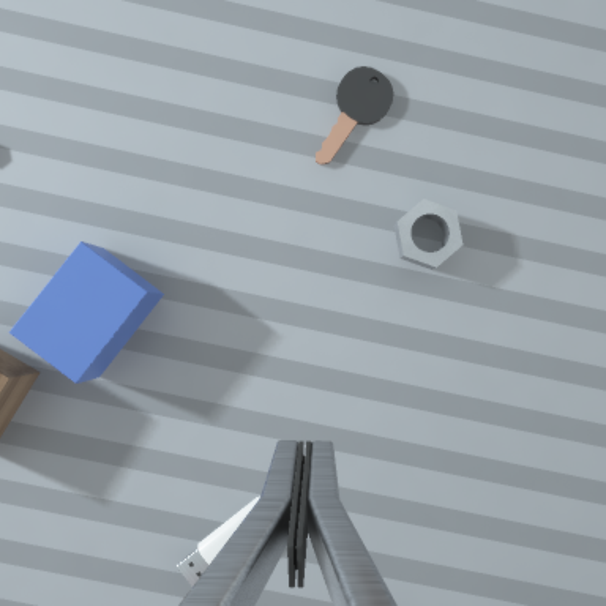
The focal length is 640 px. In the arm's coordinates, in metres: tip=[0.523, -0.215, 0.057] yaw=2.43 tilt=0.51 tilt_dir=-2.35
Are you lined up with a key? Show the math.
Key: at (357, 108)
Going straight down, the gripper lands at: (314, 398)
Gap right in the image ≈ 0.017 m
Gap up in the image ≈ 0.127 m
Image right, in the arm's axes = (cos(yaw), sin(yaw)) = (cos(2.43), sin(2.43)) = (-0.757, 0.653)
Image up, in the arm's axes = (-sin(yaw), cos(yaw)) = (-0.653, -0.757)
Move = gap right × image right + gap up × image up = 0.017 × (-0.757, 0.653) + 0.127 × (-0.653, -0.757) = (-0.096, -0.085) m
New position = tip + move = (0.523, -0.215) + (-0.096, -0.085) = (0.427, -0.300) m
Length of the move = √((-0.096)² + (-0.085)²) = 0.128 m
Lined up (within 0.02 m)? 0.128 ≥ 0.02, so no
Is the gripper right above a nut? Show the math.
Nut: at (442, 221)
Going straight down, the gripper lands at: (314, 398)
Gap right in the image ≈ 0.055 m
Gap up in the image ≈ 0.076 m
Image right, in the arm's axes = (cos(yaw), sin(yaw)) = (cos(2.43), sin(2.43)) = (-0.757, 0.653)
Image up, in the arm's axes = (-sin(yaw), cos(yaw)) = (-0.653, -0.757)
Move = gap right × image right + gap up × image up = 0.055 × (-0.757, 0.653) + 0.076 × (-0.653, -0.757) = (-0.091, -0.022) m
New position = tip + move = (0.523, -0.215) + (-0.091, -0.022) = (0.432, -0.237) m
Length of the move = √((-0.091)² + (-0.022)²) = 0.094 m
Lined up (within 0.02 m)? 0.094 ≥ 0.02, so no
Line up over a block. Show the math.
Block: at (86, 313)
Going straight down, the gripper lands at: (314, 398)
Gap right in the image ≈ -0.089 m
Gap up in the image ≈ 0.036 m
Image right, in the arm's axes = (cos(yaw), sin(yaw)) = (cos(2.43), sin(2.43)) = (-0.757, 0.653)
Image up, in the arm's axes = (-sin(yaw), cos(yaw)) = (-0.653, -0.757)
Move = gap right × image right + gap up × image up = -0.089 × (-0.757, 0.653) + 0.036 × (-0.653, -0.757) = (0.044, -0.085) m
New position = tip + move = (0.523, -0.215) + (0.044, -0.085) = (0.567, -0.300) m
Length of the move = √(0.044² + (-0.085)²) = 0.096 m
Already lined up (within 0.02 m)? 0.096 ≥ 0.02, so no
